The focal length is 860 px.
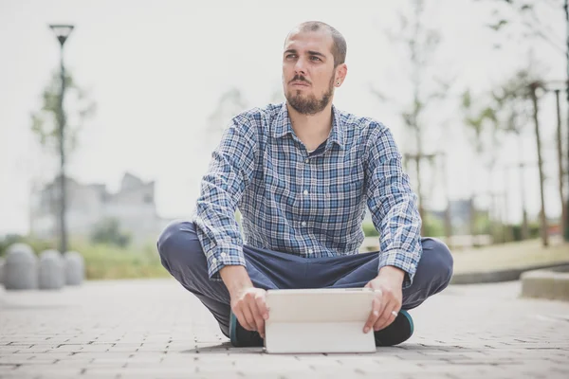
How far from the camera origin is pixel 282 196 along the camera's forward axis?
14.3 feet

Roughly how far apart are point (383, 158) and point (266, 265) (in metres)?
0.81

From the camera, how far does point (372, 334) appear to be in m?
3.75

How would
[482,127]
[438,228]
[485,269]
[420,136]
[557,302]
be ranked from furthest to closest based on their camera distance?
[438,228]
[482,127]
[420,136]
[485,269]
[557,302]

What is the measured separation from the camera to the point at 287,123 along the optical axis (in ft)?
14.5

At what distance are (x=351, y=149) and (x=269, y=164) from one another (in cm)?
44

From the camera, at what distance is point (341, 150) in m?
4.45

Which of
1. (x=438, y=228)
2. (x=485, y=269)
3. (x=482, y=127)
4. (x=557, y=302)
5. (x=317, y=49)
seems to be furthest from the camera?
(x=438, y=228)

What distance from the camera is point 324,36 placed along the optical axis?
4.34m

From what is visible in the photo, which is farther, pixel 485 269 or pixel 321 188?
pixel 485 269

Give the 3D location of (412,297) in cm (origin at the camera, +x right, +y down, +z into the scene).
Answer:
(64, 53, 425)

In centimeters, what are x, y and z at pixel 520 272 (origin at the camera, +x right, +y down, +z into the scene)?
(448, 158, 1628)

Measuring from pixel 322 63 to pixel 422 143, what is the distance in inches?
745

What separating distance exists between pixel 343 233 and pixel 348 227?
4 centimetres

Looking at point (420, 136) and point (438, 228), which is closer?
point (420, 136)

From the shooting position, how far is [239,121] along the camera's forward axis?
4.43 metres

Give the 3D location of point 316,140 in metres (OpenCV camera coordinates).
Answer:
(0.17, -0.26, 4.48)

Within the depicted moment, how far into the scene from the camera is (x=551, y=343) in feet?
15.0

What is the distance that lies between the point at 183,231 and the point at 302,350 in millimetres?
840

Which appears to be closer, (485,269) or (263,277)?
(263,277)

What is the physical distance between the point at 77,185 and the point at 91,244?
386 inches

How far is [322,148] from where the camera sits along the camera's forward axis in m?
4.44

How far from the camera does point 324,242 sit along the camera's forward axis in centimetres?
444
